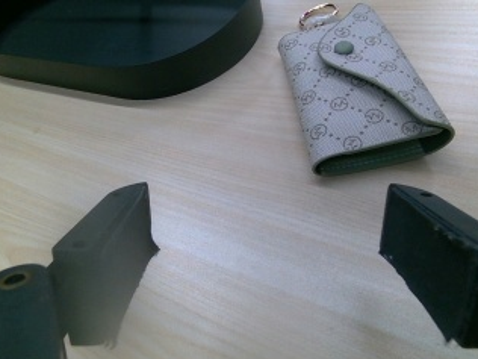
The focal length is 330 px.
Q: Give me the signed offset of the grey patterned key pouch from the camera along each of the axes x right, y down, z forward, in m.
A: (0.065, -0.028, 0.156)
